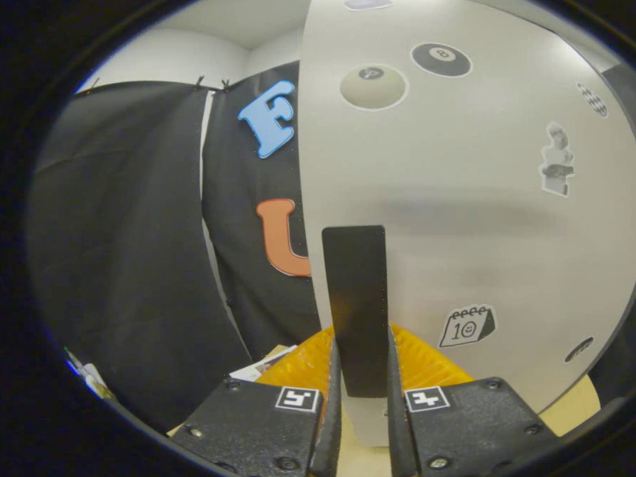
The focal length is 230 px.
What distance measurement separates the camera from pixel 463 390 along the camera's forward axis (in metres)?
0.05

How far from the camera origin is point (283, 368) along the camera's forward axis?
0.10 metres

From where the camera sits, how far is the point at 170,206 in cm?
78.6

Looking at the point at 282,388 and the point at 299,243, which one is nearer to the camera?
the point at 282,388

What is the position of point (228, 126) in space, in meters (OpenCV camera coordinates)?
(-0.446, -0.586, 0.888)

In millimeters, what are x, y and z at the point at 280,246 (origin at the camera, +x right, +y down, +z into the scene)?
(-138, 34, 832)

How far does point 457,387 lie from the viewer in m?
0.06

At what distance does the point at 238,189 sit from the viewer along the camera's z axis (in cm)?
89.3

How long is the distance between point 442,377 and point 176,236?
3.248ft

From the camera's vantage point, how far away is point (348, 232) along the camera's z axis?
11.8cm

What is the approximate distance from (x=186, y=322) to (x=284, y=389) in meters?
0.99

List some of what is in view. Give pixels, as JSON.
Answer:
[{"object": "white sticker-dotted cabinet door", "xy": [488, 214]}]

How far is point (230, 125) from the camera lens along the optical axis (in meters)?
0.89

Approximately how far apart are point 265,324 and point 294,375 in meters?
0.95

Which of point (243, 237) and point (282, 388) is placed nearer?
point (282, 388)

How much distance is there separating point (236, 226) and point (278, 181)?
0.28 meters

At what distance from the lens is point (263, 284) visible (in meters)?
0.90
